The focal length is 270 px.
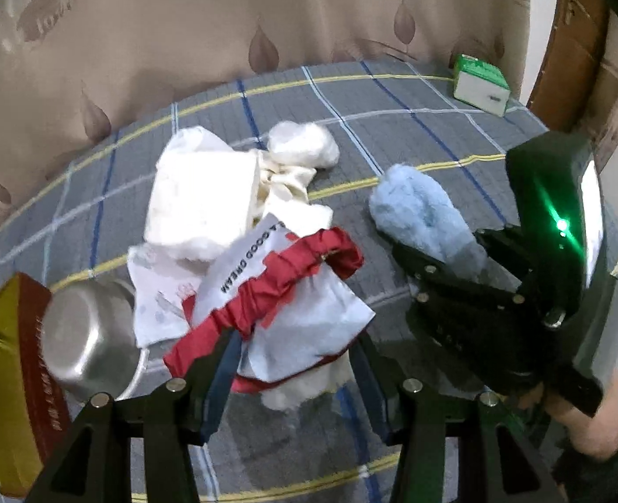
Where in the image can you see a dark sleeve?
(613,478)

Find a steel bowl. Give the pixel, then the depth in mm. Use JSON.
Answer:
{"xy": [87, 339], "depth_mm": 137}

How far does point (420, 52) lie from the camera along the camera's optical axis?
391mm

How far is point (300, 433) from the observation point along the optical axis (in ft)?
0.466

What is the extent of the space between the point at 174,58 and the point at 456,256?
42.1cm

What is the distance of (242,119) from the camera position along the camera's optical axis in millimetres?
310

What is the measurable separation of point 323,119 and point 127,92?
298mm

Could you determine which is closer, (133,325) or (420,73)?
(133,325)

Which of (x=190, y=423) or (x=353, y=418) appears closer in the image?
(x=190, y=423)

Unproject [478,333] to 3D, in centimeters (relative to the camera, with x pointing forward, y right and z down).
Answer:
(10.5, 8.1, 3.8)

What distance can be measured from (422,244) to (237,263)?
4.94 inches

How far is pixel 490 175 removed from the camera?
0.253m

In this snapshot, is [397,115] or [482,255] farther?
[397,115]

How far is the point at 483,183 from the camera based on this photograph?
24.6 centimetres

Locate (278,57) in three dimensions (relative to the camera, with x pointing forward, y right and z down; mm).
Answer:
(338, -43, -304)

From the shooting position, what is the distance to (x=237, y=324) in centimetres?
11.8

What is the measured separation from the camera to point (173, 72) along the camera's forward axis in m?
0.294

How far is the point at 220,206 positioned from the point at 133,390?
0.158 meters

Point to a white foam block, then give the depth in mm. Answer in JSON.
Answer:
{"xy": [202, 195], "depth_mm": 157}

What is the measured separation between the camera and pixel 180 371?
0.113m
